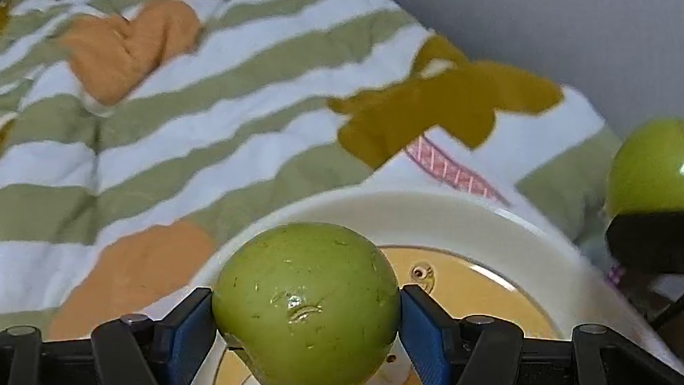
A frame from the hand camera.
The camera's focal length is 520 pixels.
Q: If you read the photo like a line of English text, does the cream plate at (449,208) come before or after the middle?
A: after
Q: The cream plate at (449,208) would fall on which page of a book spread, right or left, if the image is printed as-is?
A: right
